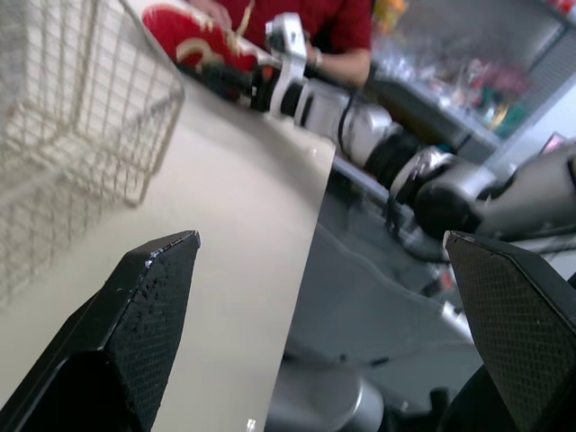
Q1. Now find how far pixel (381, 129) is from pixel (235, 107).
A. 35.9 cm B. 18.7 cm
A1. B. 18.7 cm

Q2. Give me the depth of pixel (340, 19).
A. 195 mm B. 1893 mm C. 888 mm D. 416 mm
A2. C. 888 mm

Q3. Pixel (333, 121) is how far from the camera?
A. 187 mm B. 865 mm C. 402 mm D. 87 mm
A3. C. 402 mm

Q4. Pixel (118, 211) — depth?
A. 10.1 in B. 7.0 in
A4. A. 10.1 in

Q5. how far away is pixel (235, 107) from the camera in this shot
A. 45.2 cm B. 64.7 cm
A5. A. 45.2 cm

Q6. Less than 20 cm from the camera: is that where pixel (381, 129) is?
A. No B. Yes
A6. A. No

